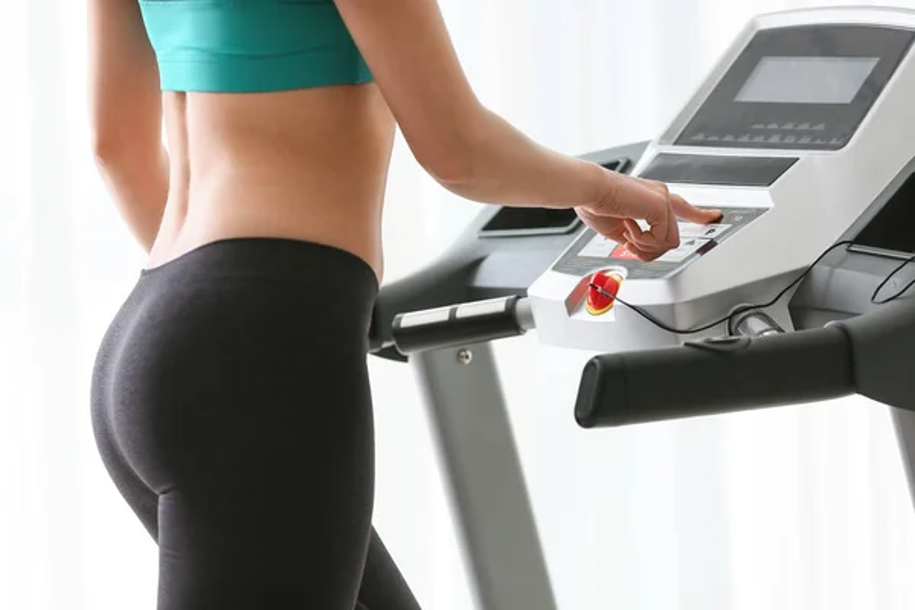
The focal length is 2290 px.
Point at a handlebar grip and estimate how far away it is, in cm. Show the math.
Location: (715, 378)
Edges: (578, 397), (850, 360)
Apparent size = √((850 - 578)² + (397 - 360)²) = 275 px
True size ≈ 27.0 cm
Distance from the camera = focal length · true size / apparent size = 2290 · 27.0 / 275 = 224.8 cm
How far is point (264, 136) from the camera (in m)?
2.309
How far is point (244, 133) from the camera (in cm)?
231.6
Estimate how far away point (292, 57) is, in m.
2.297
